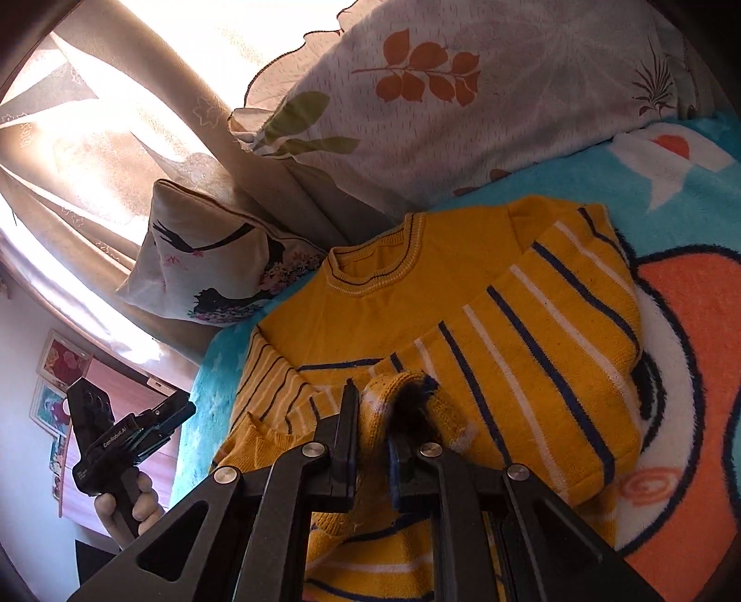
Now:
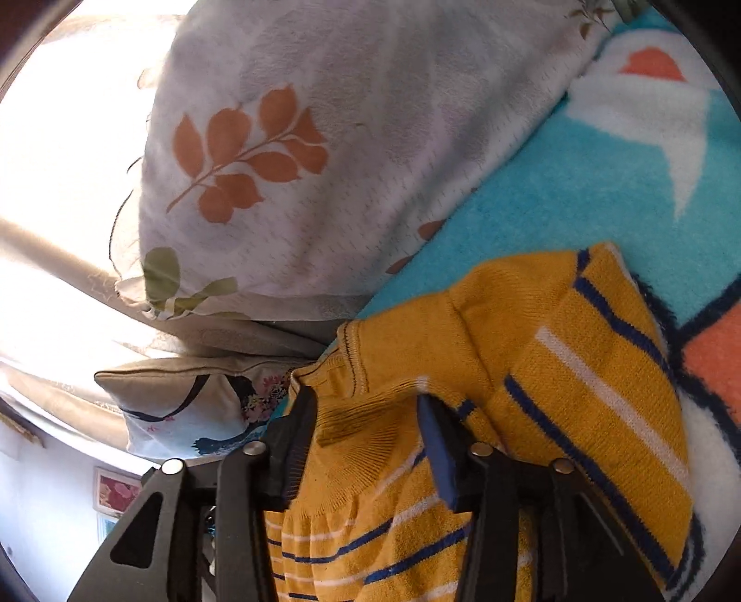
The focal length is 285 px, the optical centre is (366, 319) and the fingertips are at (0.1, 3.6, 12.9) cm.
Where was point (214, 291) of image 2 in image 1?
[330, 145]
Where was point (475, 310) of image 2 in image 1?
[520, 219]
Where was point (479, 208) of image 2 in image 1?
[535, 173]
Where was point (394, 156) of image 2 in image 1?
[502, 120]
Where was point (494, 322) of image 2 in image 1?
[529, 227]
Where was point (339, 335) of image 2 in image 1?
[406, 220]
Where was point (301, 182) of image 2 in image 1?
[450, 104]
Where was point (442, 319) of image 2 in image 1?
[498, 220]
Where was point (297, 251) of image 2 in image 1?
[415, 143]
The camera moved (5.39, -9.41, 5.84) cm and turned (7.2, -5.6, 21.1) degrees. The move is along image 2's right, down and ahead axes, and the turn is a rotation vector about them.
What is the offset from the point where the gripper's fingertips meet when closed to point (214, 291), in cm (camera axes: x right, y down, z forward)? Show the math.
Match in image 1: (330, 145)
Lens distortion: significant, but it mostly cancels in the depth
With the camera's turn undone = (330, 145) rotated by (-7.2, 5.6, -21.1) degrees = (310, 210)
Disparity in x = 310 - 214 = 96 px
Pixels from centre = 310 - 366 = -56 px
Depth = (focal length × move right - pixels from centre × move ahead) / disparity = (285 × 5.39 - (-56) × 5.84) / 96 = (1536.15 - (-327.04)) / 96 = 1863.19 / 96 = 19.4 cm
Right of the camera ≈ -11.5 cm
Down from the camera ≈ -2.1 cm
Offset = (right, down, depth) - fingertips = (-11.5, -2.1, 19.4) - (0.1, 3.6, 12.9) = (-11.6, -5.7, 6.5) cm
Is that point where the fingertips would close? no
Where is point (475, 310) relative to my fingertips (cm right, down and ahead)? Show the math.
Match in image 1: (520, 219)
Lens distortion: too large to triangulate
Depth ≈ 12.6 cm
Right of the camera ≈ 5.1 cm
Down from the camera ≈ -0.4 cm
Offset = (right, down, depth) - fingertips = (5.1, -0.4, 12.6) - (0.1, 3.6, 12.9) = (5.0, -4.0, -0.3) cm
Is that point where the fingertips would close? no
